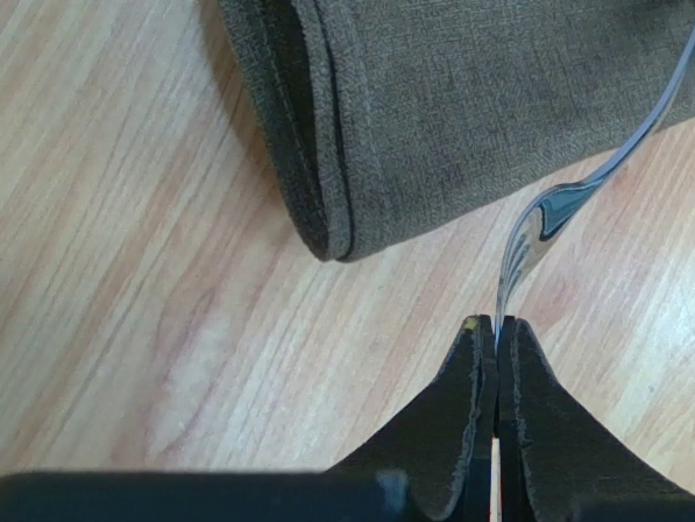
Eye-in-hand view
**Question:** I'm trying to figure out how much farther back the spot at (395, 298) is than the spot at (586, 417). Any idea?
(a) 8.9 inches (b) 5.3 inches
**Answer:** (b) 5.3 inches

**Question:** I'm trying to figure out how much farther back the spot at (245, 147) is than the spot at (500, 378). Any idea?
(a) 2.1 inches (b) 3.7 inches (c) 6.6 inches
**Answer:** (b) 3.7 inches

**Question:** I'm trying to figure out how much farther back the spot at (475, 49) is than the spot at (516, 446). Any idea?
(a) 4.6 inches (b) 16.7 inches (c) 7.0 inches (d) 10.8 inches
**Answer:** (a) 4.6 inches

**Question:** Need depth of the spot at (338, 268) from the camera.
(a) 18.0 inches (b) 4.1 inches (c) 8.5 inches (d) 1.9 inches
**Answer:** (c) 8.5 inches

